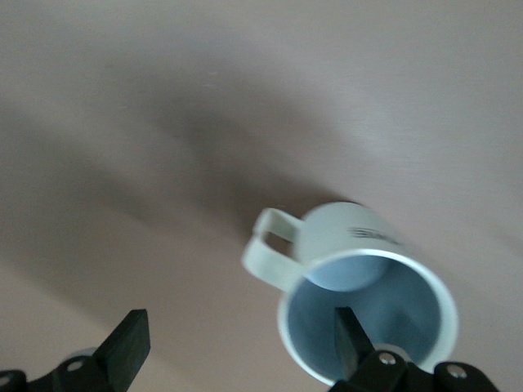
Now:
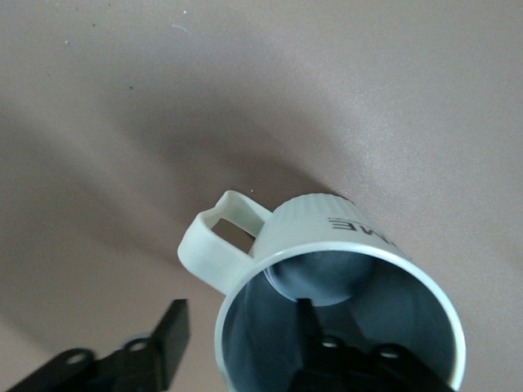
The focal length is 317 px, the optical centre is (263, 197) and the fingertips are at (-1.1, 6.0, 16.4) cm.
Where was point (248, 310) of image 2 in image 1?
[299, 300]
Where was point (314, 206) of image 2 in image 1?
[337, 218]
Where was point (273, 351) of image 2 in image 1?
[320, 328]
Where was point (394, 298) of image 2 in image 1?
[404, 287]
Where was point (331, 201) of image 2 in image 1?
[347, 210]
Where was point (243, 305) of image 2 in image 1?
[296, 296]
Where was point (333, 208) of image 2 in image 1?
[351, 217]
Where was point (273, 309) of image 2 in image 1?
[314, 297]
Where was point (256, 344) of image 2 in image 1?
[306, 323]
